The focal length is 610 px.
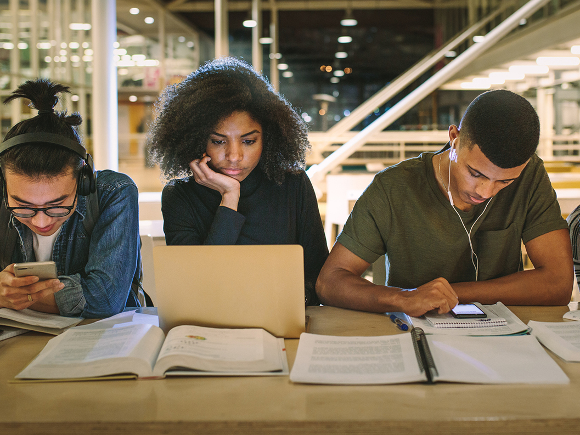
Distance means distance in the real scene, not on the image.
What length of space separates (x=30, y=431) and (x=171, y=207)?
3.24ft

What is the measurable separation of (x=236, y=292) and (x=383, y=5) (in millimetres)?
15145

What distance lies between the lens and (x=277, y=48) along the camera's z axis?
15236mm

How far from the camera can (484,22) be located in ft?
33.2

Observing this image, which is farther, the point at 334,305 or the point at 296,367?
the point at 334,305

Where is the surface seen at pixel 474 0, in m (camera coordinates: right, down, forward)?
(3.87, -4.56, 12.64)

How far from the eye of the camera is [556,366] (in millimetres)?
1048

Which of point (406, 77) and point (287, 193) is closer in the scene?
point (287, 193)

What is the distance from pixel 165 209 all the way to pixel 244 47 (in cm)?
1329

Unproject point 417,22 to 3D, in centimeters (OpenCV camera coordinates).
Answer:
(327, -499, 1545)

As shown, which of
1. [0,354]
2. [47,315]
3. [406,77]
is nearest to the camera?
[0,354]

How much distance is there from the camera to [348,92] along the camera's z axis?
15.3 metres

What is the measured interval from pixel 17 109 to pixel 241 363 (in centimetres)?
1010

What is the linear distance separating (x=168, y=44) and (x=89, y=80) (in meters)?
2.80

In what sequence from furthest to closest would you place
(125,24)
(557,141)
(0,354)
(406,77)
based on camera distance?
(125,24) > (557,141) > (406,77) > (0,354)

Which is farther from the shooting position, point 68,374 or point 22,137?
point 22,137

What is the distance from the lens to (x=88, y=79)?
13503mm

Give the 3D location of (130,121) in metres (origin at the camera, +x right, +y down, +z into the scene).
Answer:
(-4.38, -2.64, 17.10)

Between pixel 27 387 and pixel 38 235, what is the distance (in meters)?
0.72

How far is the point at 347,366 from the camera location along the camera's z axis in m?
1.07

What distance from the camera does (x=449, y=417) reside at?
869mm

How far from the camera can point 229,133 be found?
5.77 feet

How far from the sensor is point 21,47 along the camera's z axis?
33.2 feet
